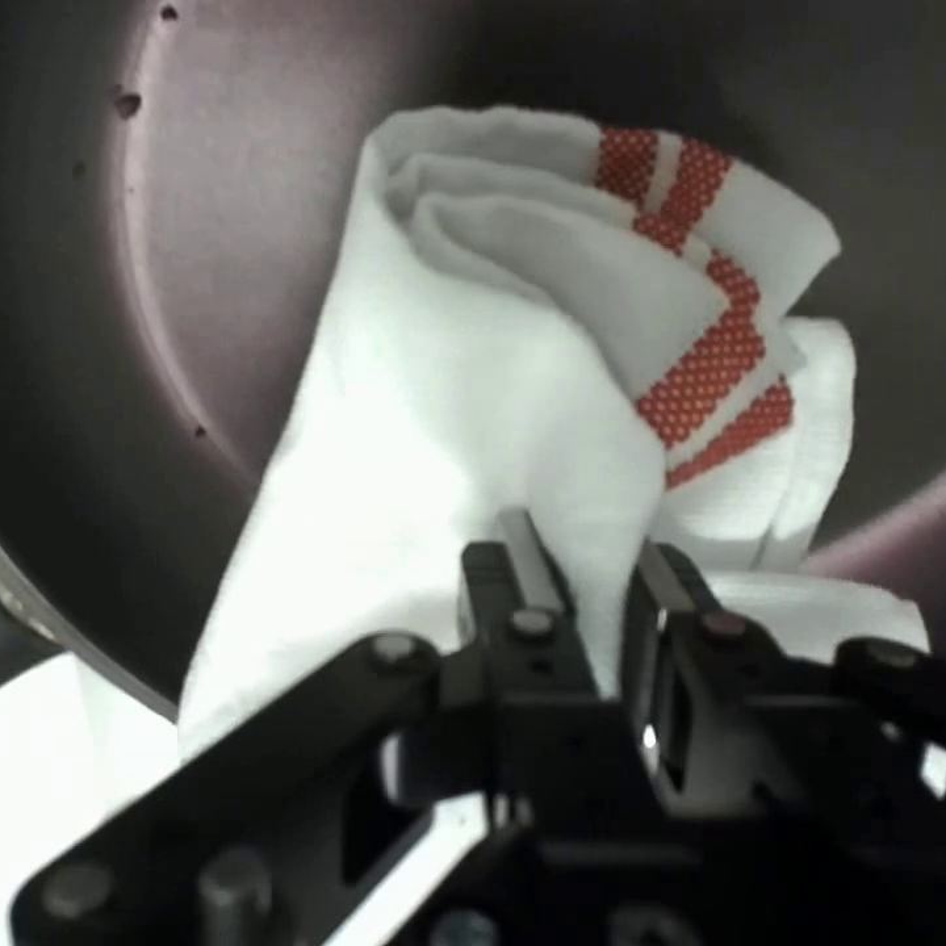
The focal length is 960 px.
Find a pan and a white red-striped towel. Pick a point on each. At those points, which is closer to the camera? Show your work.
Pan: pixel (92, 149), depth ≈ 22.0 cm
White red-striped towel: pixel (565, 369), depth ≈ 14.7 cm
Depths: 14.7 < 22.0
Answer: white red-striped towel
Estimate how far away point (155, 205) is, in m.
0.23
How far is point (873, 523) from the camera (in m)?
0.27
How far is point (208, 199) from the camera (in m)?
0.23
